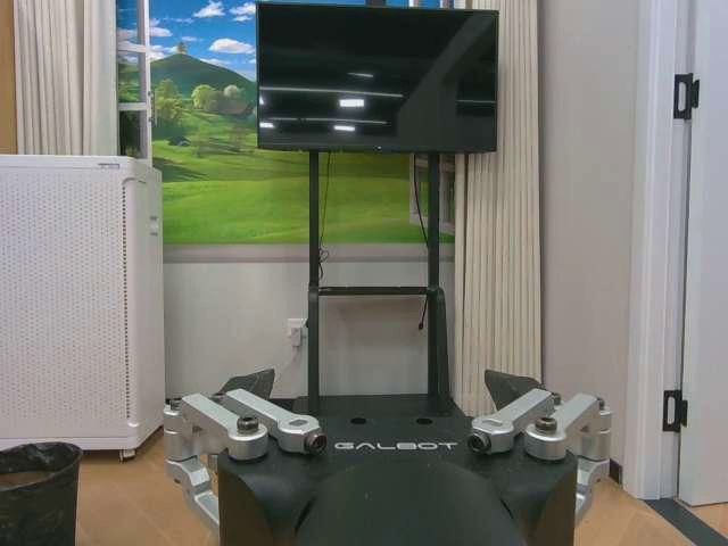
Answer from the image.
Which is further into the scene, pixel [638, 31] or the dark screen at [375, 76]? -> The dark screen at [375, 76] is further.
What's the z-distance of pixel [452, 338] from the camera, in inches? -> Estimated at 80.0 in.
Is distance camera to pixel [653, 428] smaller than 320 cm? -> yep
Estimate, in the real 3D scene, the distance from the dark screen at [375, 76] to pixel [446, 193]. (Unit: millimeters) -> approx 599 mm
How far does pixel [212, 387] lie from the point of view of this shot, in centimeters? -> Approximately 207.3 cm.
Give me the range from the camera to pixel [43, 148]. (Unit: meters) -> Looks like 1.790 m.
